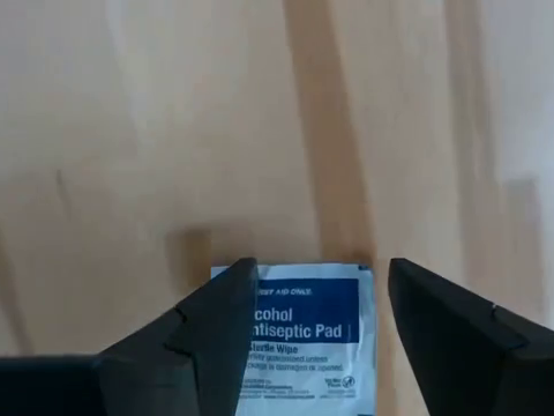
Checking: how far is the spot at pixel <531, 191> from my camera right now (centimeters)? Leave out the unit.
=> 10.3
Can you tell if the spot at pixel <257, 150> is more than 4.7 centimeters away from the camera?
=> yes
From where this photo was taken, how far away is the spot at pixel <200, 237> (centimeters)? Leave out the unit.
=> 9.7
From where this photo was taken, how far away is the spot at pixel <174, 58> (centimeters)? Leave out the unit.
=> 8.6
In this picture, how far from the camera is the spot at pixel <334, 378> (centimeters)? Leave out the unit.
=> 9.4
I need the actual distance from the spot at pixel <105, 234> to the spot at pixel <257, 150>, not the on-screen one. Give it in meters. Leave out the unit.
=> 0.043
